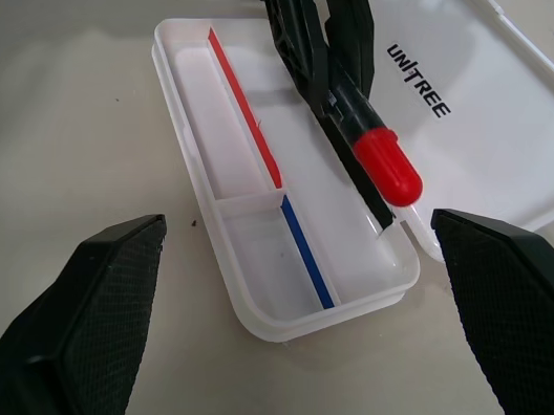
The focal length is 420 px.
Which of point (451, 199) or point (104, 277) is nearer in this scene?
point (104, 277)

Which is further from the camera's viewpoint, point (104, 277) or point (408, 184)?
point (408, 184)

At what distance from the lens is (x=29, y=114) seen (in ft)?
0.736

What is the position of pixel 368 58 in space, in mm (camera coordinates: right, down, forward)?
(48, -78, 212)

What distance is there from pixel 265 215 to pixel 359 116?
0.067 meters

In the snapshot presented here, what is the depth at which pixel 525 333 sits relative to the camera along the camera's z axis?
0.225 feet

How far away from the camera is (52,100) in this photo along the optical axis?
233 millimetres

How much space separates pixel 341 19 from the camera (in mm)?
214

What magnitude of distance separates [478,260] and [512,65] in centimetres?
16.5

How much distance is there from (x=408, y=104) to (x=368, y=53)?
40 mm

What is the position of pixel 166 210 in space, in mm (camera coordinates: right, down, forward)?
(-55, 1, 205)

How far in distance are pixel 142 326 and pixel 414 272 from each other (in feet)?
0.484

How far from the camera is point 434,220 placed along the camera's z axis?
0.105 meters

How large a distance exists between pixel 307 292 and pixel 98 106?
0.161 m

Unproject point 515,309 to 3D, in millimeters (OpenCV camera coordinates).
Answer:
(41, 17, 71)

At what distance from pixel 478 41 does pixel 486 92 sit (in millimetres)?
29

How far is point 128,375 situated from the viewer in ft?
0.255

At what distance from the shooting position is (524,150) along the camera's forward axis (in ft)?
0.647

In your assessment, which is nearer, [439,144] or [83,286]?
[83,286]

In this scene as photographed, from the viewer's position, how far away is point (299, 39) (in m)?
0.193

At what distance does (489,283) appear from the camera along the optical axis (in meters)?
0.079
